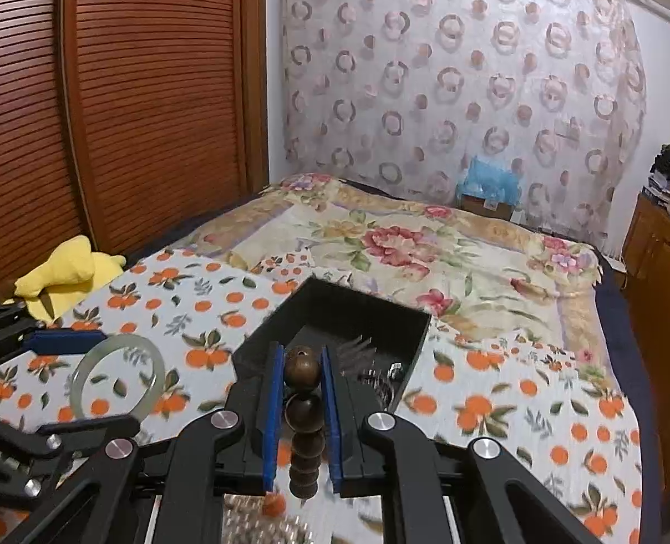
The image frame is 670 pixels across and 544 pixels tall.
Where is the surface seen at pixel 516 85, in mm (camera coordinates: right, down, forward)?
(1044, -1030, 1509)

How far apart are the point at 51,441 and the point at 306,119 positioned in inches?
91.08

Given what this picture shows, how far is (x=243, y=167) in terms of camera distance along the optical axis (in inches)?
53.54

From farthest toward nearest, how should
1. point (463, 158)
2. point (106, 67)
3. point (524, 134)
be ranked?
point (463, 158)
point (524, 134)
point (106, 67)

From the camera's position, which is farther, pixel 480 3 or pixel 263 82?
pixel 263 82

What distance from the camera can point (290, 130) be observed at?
2228mm

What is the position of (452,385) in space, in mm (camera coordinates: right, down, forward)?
(114, 107, 302)

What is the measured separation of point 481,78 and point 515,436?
193.2 cm

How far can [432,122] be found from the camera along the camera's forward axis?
1829 mm

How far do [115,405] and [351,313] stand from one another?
0.250 m

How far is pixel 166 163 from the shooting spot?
3.227 feet

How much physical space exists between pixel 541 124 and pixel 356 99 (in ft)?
3.723

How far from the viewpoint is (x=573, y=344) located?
726 millimetres

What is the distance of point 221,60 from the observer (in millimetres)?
1044

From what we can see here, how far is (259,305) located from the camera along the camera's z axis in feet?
1.283

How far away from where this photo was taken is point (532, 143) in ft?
5.352

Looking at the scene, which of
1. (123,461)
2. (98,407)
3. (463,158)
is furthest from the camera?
(463,158)

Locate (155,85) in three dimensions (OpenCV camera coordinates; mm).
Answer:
(-538, -579, 828)

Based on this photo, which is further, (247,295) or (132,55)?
(132,55)

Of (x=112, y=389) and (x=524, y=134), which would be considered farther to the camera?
(x=524, y=134)

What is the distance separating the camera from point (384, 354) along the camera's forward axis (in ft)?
1.092

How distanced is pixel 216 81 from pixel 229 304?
1042 mm

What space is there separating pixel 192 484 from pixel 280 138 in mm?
2453
